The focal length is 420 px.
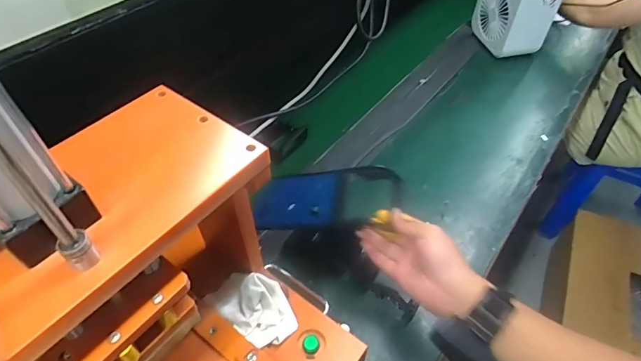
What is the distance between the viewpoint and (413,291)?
0.488 metres

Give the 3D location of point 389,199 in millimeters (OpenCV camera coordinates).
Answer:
(91, 25, 551)

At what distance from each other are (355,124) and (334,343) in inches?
19.72

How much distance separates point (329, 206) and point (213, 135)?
0.261 metres

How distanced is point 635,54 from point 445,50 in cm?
69.4

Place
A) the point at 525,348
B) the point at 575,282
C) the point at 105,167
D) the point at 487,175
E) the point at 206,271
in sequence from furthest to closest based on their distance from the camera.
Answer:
the point at 575,282, the point at 487,175, the point at 206,271, the point at 525,348, the point at 105,167

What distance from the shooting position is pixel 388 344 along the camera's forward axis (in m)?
0.578

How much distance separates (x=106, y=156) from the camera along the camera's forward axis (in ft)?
0.977

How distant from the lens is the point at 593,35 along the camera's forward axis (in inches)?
47.27

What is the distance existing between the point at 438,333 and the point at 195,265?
0.282 metres

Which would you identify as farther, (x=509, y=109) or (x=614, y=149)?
(x=614, y=149)

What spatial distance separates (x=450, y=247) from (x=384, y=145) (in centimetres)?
36.7

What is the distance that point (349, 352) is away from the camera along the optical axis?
0.445m

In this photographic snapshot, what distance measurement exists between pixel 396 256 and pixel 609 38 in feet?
3.913

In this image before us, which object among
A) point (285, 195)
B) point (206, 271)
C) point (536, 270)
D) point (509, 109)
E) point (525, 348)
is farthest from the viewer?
point (536, 270)

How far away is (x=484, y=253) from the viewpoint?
2.156ft

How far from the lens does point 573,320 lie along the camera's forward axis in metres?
1.223

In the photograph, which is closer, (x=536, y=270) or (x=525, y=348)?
(x=525, y=348)

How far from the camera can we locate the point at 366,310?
606 mm

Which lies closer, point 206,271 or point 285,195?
point 206,271

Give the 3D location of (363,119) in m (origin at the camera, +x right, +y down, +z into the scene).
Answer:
(0.090, -0.129, 0.875)

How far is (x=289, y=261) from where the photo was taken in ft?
2.082

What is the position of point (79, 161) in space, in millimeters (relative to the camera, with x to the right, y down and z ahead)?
(-161, -13, 292)
